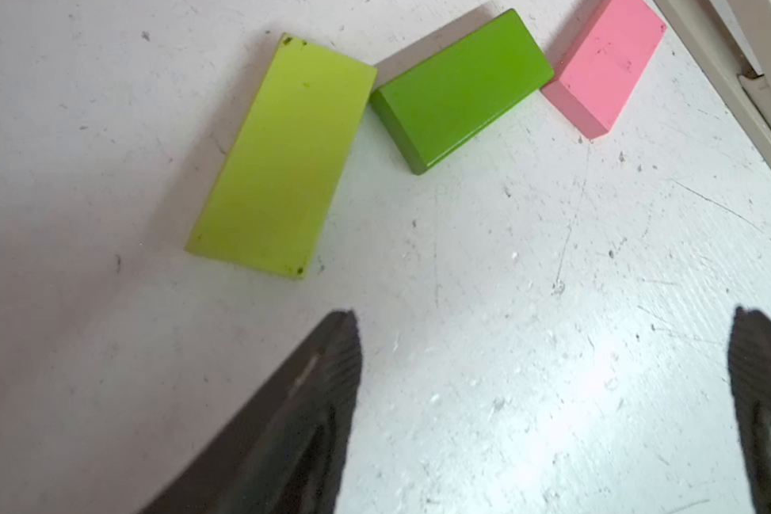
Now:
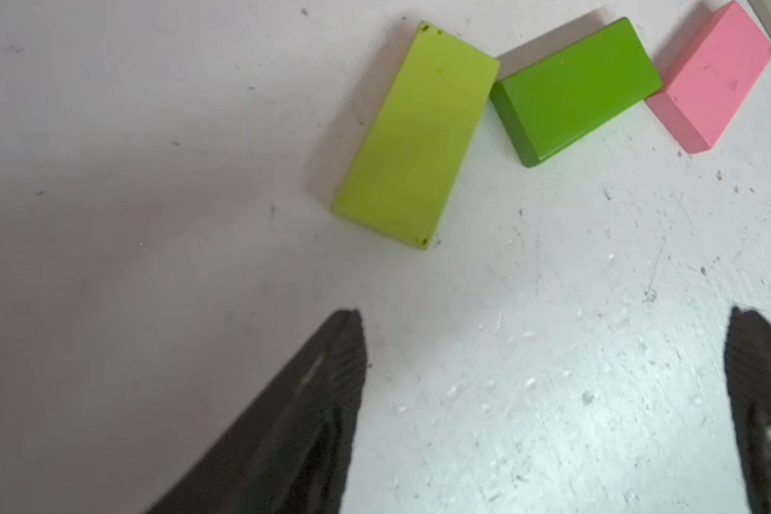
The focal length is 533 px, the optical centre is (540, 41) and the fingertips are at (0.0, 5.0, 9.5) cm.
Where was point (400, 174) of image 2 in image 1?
[268, 202]
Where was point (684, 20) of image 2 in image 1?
[576, 7]
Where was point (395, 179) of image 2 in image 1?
[261, 208]
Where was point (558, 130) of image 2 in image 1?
[446, 132]
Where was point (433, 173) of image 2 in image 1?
[307, 196]
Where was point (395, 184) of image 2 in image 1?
[261, 213]
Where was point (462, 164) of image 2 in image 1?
[339, 182]
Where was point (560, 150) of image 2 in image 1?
[450, 152]
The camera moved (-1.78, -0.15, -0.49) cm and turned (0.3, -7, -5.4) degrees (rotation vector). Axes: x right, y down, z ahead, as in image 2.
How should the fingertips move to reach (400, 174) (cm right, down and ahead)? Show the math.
In image 1: (268, 202)
Lens distortion: small
Corrected for the turn = (268, 202) rotated by (-0.3, 7, 5.4) degrees = (332, 174)
Disparity in x = 332 − 400 = -68 px
Pixels from centre = 332 − 540 = -208 px
Depth = (focal length × move right − pixels from centre × move ahead) / disparity = (533 × (-1.78) − (-208) × (-0.49)) / (-68) = (-948.74 − 101.92) / (-68) = -1050.66 / (-68) = 15.5 cm
Right of the camera ≈ -4.0 cm
Down from the camera ≈ 3.6 cm
Offset = (right, down, depth) − fingertips = (-4.0, 3.6, 15.5) − (0.0, 5.0, 9.5) = (-4.0, -1.4, 6.0) cm
Between the fingers? no
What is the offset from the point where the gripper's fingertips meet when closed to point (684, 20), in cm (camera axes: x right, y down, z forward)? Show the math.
In image 1: (576, 7)
Lens distortion: small
Corrected for the turn = (576, 7) rotated by (-0.3, 7, 5.4) degrees = (645, 16)
Disparity in x = 645 − 684 = -39 px
Pixels from centre = 645 − 540 = 105 px
Depth = (focal length × move right − pixels from centre × move ahead) / disparity = (533 × (-1.78) − 105 × (-0.49)) / (-39) = (-948.74 − (-51.45)) / (-39) = -897.29 / (-39) = 23.0 cm
Right of the camera = (x − centre x) × depth / focal length = (684 − 540) × 23.0 / 533 = 6.2 cm
Down from the camera = (y − centre y) × depth / focal length = (20 − 41) × 23.0 / 533 = -0.9 cm
Offset = (right, down, depth) − fingertips = (6.2, -0.9, 23.0) − (0.0, 5.0, 9.5) = (6.2, -5.9, 13.5) cm
Between the fingers? no
